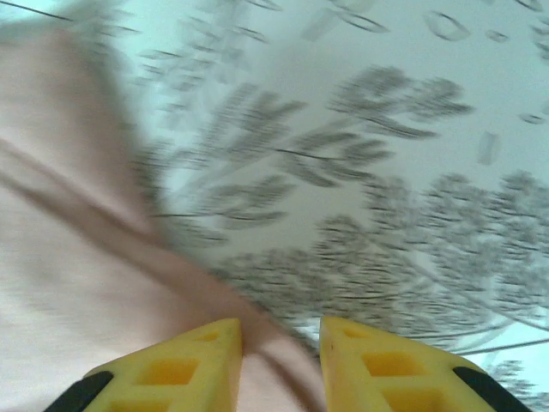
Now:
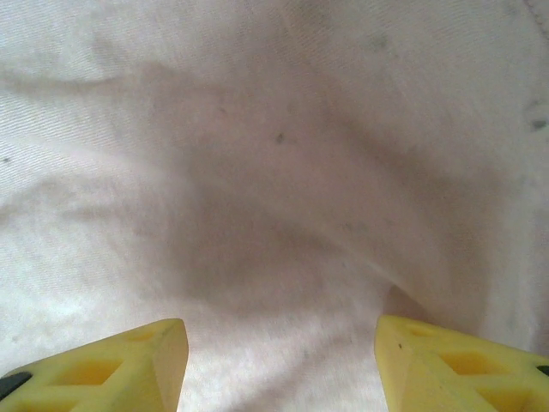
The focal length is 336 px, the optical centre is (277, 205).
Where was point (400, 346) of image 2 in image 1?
on the gripper
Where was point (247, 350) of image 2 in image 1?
out of view
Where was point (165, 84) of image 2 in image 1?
out of view
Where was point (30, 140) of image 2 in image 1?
out of view
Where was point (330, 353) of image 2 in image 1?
out of view
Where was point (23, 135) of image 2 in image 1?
out of view
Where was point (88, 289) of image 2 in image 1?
out of view
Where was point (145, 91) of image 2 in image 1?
out of view
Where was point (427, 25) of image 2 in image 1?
out of view
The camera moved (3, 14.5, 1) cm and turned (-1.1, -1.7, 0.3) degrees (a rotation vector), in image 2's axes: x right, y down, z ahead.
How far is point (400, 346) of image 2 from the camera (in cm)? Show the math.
Match in image 1: it moves with the camera, so can't triangulate
Depth by eye ≈ 7.7 cm
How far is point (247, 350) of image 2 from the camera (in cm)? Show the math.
Match in image 1: out of view, so can't triangulate
Depth by eye ≈ 11.0 cm
